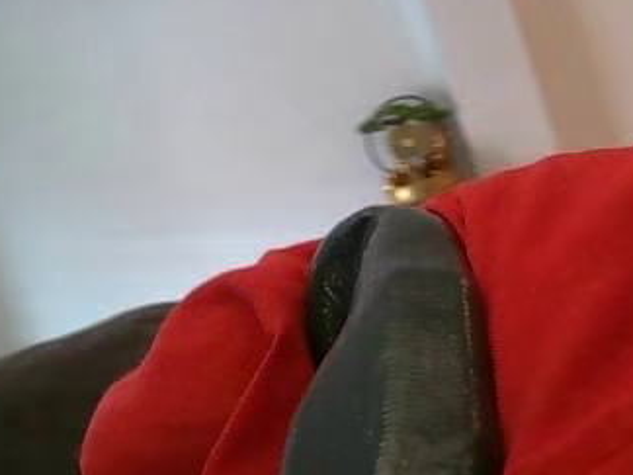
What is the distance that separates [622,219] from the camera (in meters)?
0.073

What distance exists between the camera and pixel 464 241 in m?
0.087

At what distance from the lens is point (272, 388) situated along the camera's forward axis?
8.6 cm

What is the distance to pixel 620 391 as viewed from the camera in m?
0.062

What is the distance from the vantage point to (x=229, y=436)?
84mm

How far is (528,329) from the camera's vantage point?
0.070 meters

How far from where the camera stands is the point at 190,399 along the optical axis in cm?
9.5

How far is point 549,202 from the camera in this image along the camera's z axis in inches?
3.25

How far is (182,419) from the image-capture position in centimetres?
9.5
